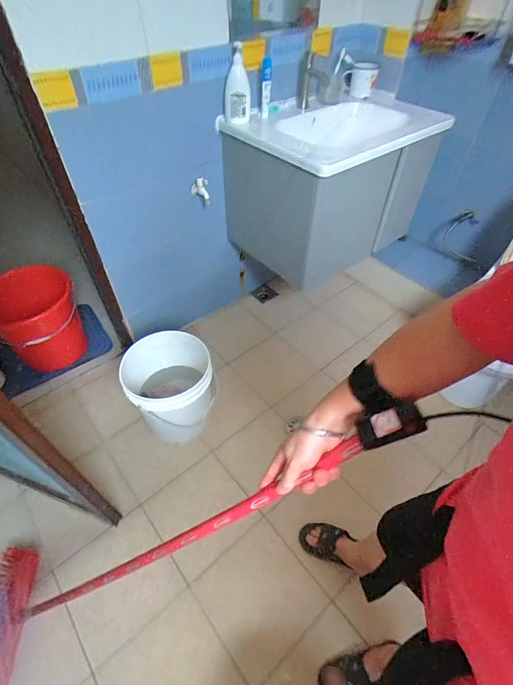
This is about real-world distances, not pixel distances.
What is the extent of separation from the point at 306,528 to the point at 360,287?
1255 millimetres

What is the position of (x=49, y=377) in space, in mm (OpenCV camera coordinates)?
(-888, 151, 1520)

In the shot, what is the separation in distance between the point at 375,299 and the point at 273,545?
4.387ft

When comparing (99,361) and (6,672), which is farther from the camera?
(99,361)

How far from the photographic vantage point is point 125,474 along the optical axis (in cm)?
128.7

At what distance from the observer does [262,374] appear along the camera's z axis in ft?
5.274

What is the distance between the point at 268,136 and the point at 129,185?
0.639 m

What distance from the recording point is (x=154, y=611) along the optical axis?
1.025m

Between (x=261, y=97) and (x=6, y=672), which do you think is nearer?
(x=6, y=672)

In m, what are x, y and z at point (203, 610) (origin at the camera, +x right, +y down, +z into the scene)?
(-0.152, 0.774, 1.033)

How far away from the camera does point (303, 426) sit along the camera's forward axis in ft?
1.488

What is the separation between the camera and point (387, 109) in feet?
5.052

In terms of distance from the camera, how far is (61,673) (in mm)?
926

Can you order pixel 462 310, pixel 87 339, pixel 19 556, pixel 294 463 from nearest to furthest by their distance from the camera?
pixel 462 310, pixel 294 463, pixel 19 556, pixel 87 339

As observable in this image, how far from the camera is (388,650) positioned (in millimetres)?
944

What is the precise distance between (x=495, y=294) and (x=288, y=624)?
1.127m

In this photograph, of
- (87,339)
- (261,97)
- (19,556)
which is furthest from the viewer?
(87,339)

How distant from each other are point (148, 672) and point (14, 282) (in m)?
1.308

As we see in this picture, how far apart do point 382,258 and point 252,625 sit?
1.648 m

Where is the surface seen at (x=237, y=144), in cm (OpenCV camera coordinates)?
(-6.6, -69.3, 124.0)

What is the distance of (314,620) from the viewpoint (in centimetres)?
102.9

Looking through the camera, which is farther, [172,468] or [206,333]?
[206,333]

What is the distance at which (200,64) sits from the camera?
1.009 meters
